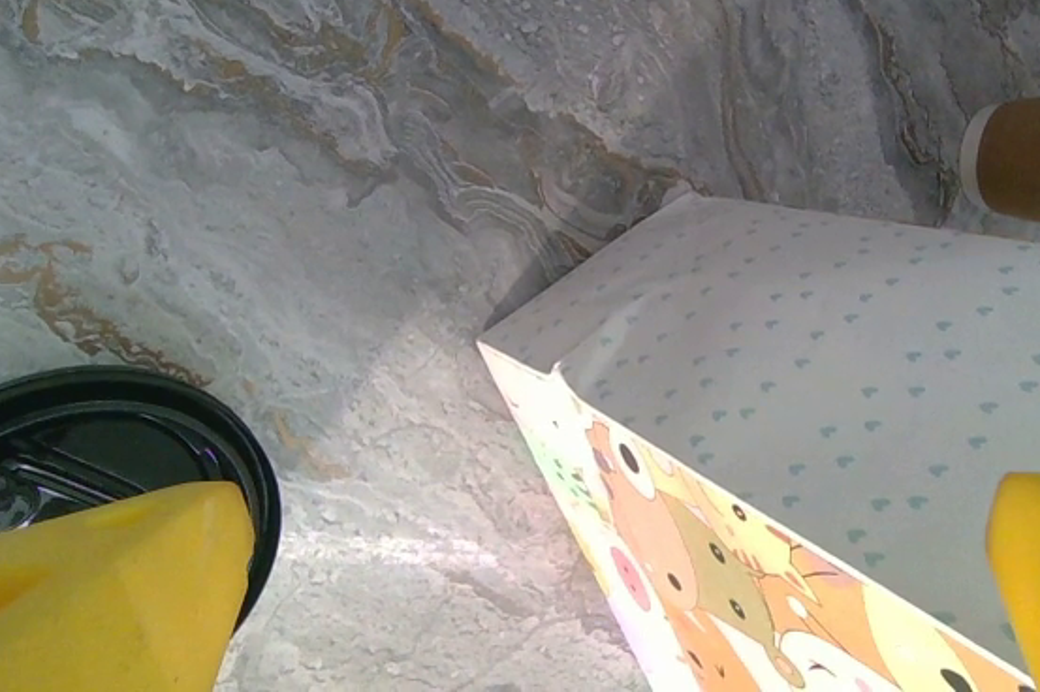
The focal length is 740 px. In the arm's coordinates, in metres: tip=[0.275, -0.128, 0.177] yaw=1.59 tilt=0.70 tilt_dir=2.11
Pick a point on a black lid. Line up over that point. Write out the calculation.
Black lid: pixel (87, 437)
Going straight down, the gripper lands at: (300, 304)
Gap right in the picture ≈ -0.057 m
Gap up in the picture ≈ -0.027 m
Picture right, in the arm's axes = (cos(yaw), sin(yaw)) = (cos(1.59), sin(1.59)) = (-0.019, 1.000)
Picture up, in the arm's axes = (-sin(yaw), cos(yaw)) = (-1.000, -0.019)
Move = gap right × picture right + gap up × picture up = -0.057 × (-0.019, 1.000) + (-0.027) × (-1.000, -0.019) = (0.028, -0.056) m
New position = tip + move = (0.275, -0.128) + (0.028, -0.056) = (0.303, -0.184) m
Distance to move = √(0.028² + (-0.056)²) = 0.063 m
Already lined up (within 0.02 m)? 0.063 ≥ 0.02, so no
